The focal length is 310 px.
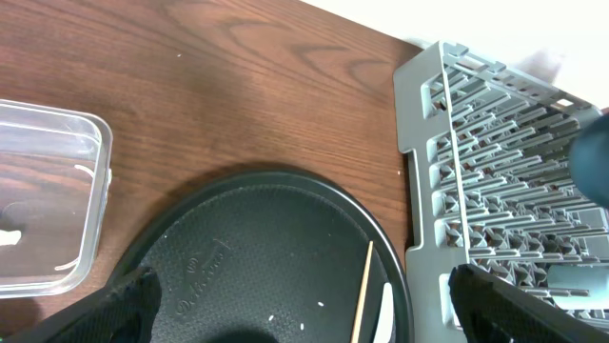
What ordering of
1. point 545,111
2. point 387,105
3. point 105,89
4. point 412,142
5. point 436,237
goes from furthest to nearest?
1. point 545,111
2. point 387,105
3. point 412,142
4. point 436,237
5. point 105,89

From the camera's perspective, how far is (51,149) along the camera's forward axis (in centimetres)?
28.7

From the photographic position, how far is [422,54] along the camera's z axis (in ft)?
1.641

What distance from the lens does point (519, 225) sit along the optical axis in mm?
553

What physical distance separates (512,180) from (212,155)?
55.0 cm

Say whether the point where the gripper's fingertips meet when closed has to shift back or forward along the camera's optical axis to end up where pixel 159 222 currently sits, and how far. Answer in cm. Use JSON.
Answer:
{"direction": "forward", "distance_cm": 21.8}

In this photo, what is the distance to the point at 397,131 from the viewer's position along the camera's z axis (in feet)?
1.695

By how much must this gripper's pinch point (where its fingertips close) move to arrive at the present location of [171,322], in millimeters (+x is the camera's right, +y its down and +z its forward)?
(-133, 116, 209)

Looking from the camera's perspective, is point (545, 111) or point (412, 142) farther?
point (545, 111)

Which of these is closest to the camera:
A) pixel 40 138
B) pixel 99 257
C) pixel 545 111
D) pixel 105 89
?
pixel 40 138

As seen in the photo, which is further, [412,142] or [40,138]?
[412,142]

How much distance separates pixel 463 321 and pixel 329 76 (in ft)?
1.450

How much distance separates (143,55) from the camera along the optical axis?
368 millimetres

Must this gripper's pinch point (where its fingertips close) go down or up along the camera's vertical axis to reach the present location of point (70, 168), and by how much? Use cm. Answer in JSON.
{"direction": "up", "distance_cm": 3.7}

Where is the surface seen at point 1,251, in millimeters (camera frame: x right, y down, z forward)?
(-265, 69, 266)

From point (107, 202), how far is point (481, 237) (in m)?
0.524

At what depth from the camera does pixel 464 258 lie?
1.213 feet

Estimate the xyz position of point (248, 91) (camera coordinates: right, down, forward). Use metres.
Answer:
(-0.078, -0.108, 0.417)

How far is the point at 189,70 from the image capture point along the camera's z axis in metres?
0.388

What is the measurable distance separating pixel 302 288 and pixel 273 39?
1.151ft

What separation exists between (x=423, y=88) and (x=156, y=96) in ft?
1.257

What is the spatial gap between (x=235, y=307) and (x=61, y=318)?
0.976ft

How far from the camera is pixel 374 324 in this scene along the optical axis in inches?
15.66

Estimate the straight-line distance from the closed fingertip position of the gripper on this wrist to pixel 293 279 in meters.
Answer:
0.290

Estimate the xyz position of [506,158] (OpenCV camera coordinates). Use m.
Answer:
(0.335, -0.022, 0.514)

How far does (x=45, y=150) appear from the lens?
0.287 metres

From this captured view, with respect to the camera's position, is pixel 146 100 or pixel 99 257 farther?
pixel 146 100
